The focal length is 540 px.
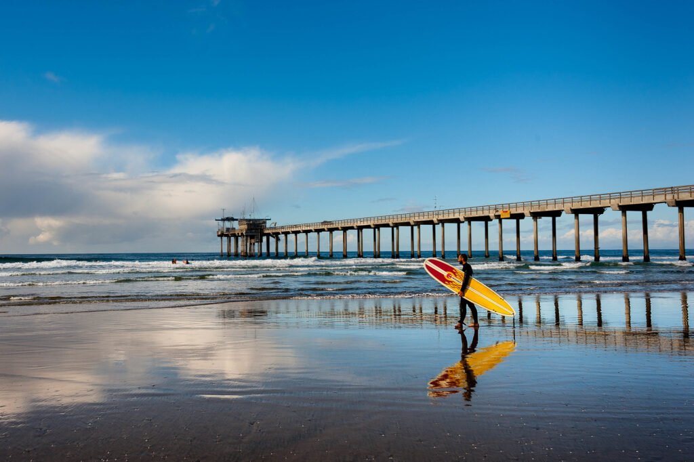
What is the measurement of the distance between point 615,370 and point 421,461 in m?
3.74

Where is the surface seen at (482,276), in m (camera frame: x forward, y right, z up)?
(29.55, 7.44, -2.48)

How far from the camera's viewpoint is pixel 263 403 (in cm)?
481

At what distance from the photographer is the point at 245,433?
13.1ft

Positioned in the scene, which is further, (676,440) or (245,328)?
(245,328)

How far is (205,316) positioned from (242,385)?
7298 millimetres

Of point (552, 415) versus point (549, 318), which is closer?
point (552, 415)

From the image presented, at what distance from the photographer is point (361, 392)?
5.20 m

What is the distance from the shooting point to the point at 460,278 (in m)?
12.6

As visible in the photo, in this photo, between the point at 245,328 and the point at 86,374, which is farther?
the point at 245,328

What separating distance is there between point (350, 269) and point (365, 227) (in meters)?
25.6

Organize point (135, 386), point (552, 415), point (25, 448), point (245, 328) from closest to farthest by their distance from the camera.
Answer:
1. point (25, 448)
2. point (552, 415)
3. point (135, 386)
4. point (245, 328)

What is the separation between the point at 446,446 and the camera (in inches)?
147

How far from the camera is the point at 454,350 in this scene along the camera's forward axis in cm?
765

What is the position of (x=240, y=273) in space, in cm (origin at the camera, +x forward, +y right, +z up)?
(3553, -702, -280)

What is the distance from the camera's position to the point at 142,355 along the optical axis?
7.26m

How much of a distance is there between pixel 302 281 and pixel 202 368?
20459 millimetres

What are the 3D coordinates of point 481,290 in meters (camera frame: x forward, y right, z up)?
(11.22, 2.81, -1.24)

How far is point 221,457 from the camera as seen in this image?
140 inches

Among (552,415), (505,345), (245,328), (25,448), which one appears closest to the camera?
(25,448)

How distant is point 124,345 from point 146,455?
16.3 ft

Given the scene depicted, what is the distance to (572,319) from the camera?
37.2ft

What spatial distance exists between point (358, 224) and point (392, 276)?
32939 mm
